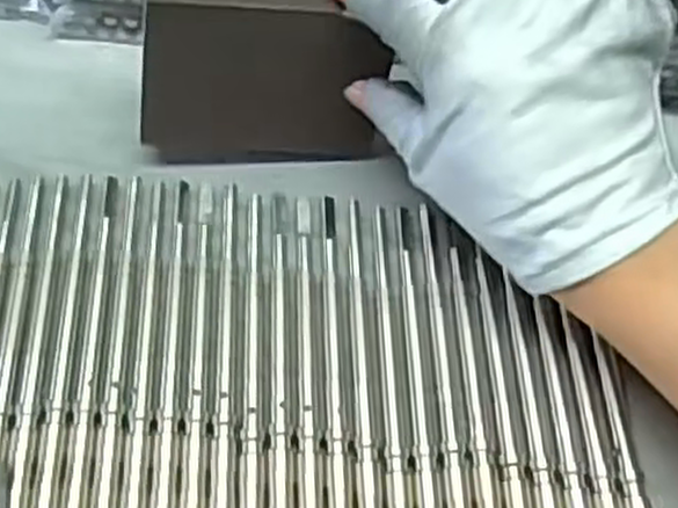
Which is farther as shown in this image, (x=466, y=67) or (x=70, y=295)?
(x=70, y=295)

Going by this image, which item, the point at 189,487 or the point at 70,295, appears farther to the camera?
the point at 70,295

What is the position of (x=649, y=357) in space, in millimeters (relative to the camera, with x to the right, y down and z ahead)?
(100, 34, 311)

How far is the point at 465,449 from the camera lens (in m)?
0.330

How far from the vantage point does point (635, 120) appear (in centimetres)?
32.2

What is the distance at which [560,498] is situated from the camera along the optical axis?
12.70 inches

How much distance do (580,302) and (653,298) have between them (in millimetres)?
24

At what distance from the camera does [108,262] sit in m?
0.362

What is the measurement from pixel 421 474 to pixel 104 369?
11.9cm

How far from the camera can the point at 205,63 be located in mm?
358

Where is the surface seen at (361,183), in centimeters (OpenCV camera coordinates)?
(0.9, -2.9, 39.2)

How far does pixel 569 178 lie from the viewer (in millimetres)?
311

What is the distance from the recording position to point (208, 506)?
310mm

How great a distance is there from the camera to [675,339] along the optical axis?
1.003 ft

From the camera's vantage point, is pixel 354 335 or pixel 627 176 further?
pixel 354 335

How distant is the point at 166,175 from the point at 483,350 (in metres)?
0.148

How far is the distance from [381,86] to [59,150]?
14.1 cm

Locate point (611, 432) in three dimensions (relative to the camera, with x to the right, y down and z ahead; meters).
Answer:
(0.096, 0.063, 0.339)

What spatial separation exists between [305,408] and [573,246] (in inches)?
4.23

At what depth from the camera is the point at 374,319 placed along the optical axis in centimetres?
35.8

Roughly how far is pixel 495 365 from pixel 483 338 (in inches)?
0.47
